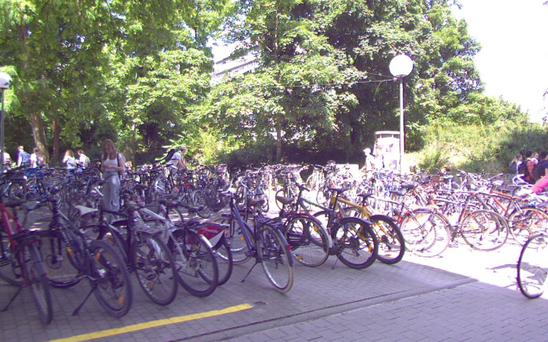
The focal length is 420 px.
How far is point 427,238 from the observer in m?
6.88

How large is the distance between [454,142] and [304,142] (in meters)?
8.72

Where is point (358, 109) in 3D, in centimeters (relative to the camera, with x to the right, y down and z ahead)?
(420, -300, 2177)

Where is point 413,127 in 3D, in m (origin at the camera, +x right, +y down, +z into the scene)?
(8.33, -2.51, 26.48)

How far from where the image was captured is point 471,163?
950 inches

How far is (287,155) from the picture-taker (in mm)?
24839

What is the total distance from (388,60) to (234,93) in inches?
299

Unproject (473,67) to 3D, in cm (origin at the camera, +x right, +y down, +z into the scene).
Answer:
(1472, -743, 3303)

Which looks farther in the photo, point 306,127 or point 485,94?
point 485,94

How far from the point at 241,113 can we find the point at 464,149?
14.9 m

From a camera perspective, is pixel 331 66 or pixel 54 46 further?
pixel 331 66

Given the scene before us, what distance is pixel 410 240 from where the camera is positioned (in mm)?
7566

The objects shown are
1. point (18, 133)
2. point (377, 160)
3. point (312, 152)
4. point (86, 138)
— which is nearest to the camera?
point (377, 160)

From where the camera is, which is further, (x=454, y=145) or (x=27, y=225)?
(x=454, y=145)

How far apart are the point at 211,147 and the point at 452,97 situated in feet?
62.6

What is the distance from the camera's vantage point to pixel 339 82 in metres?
20.2

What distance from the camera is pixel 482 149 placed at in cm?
2518

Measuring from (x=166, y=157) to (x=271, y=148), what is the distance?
11.3m

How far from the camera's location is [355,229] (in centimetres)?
644

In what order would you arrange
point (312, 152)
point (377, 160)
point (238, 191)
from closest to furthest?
point (238, 191) → point (377, 160) → point (312, 152)

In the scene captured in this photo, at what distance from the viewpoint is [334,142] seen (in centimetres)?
2283

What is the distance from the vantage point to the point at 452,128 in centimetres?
2711

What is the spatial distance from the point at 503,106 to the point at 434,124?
13.8 metres
